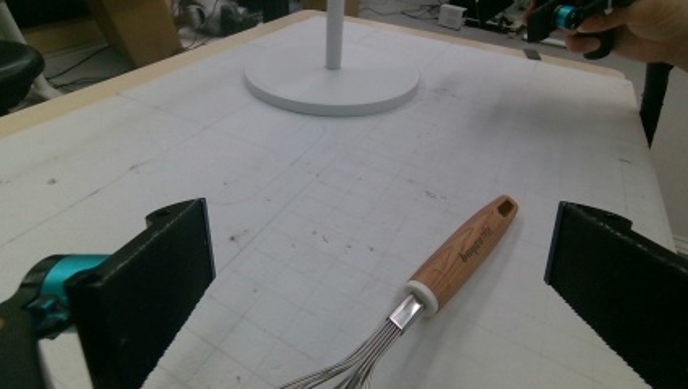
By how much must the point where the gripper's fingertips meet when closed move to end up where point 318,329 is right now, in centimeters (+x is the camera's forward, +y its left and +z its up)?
(6.9, 2.3, -6.3)

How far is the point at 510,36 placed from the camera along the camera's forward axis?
2.607m

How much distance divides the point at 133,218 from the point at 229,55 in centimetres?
31.2

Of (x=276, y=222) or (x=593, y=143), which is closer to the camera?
(x=276, y=222)

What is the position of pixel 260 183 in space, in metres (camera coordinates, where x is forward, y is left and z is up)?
(0.270, 0.064, 0.008)

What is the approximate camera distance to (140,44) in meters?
1.818

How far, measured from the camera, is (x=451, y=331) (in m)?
0.186

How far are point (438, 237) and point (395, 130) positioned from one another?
0.462 feet

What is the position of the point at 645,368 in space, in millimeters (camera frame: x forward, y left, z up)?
(67, -58, -33)

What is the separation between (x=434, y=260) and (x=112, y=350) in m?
0.162

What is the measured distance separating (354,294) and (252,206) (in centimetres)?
10.0

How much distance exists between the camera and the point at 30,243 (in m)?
0.214

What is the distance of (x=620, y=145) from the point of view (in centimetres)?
34.6

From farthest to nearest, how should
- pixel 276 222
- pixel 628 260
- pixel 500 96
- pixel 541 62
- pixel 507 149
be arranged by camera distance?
1. pixel 541 62
2. pixel 500 96
3. pixel 507 149
4. pixel 276 222
5. pixel 628 260

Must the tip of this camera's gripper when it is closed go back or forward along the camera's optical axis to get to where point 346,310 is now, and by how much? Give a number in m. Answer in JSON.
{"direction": "forward", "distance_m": 0.079}

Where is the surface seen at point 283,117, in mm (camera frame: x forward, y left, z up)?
(350, 61, 77)

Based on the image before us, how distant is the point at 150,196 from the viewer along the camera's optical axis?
0.830 feet

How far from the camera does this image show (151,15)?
1776 millimetres

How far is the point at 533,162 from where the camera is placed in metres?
0.313

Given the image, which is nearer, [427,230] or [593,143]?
[427,230]

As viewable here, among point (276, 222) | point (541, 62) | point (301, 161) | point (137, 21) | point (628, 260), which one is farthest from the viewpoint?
point (137, 21)

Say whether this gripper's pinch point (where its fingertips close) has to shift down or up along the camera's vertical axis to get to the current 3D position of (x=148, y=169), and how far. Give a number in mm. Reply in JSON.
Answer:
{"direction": "up", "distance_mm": 27}

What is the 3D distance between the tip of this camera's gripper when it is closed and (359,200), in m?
0.149

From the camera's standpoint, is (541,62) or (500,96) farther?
(541,62)

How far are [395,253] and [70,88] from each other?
2047mm

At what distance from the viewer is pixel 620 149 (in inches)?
13.35

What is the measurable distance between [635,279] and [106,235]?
0.852 feet
